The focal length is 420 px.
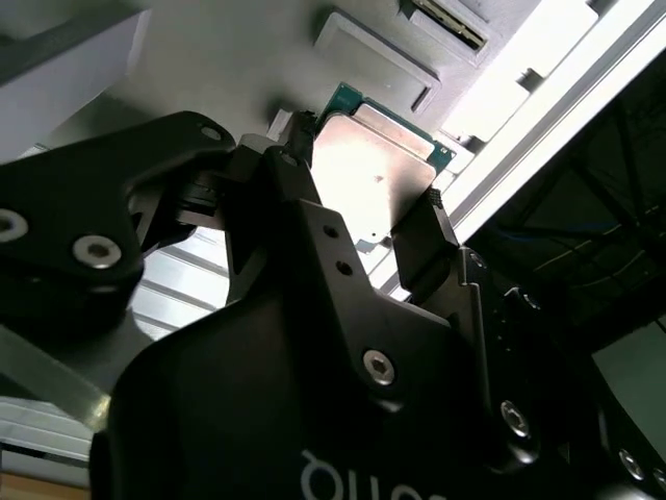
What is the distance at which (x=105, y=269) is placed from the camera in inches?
2.43

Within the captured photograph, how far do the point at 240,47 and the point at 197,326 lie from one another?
15.7 centimetres

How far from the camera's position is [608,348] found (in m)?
1.123

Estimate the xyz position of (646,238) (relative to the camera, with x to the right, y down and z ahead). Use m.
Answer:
(0.669, -0.022, 0.863)

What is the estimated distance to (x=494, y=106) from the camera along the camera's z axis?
20.9 cm

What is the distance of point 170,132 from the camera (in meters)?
0.098

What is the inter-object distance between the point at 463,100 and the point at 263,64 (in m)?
0.100

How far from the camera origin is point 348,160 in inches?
5.53

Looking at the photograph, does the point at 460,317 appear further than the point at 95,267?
Yes

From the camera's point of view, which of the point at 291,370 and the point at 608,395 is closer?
the point at 291,370

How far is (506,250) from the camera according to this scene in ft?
4.276

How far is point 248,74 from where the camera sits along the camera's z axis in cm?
19.3

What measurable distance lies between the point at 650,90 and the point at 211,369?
50.60 inches

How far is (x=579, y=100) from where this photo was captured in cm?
20.4

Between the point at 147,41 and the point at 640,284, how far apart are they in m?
1.688

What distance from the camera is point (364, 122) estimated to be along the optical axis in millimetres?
134

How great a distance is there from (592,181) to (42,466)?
1425 mm

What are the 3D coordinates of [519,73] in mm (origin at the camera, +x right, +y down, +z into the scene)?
(92, -85, 198)

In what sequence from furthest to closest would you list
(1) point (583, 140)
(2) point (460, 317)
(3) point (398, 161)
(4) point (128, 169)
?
(1) point (583, 140) > (3) point (398, 161) > (2) point (460, 317) > (4) point (128, 169)

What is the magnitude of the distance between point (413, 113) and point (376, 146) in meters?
0.070

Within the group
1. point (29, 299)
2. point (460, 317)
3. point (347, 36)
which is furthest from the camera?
point (347, 36)

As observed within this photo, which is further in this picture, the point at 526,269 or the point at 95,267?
the point at 526,269

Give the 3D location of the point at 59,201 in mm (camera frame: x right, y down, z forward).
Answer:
(-45, -8, 68)
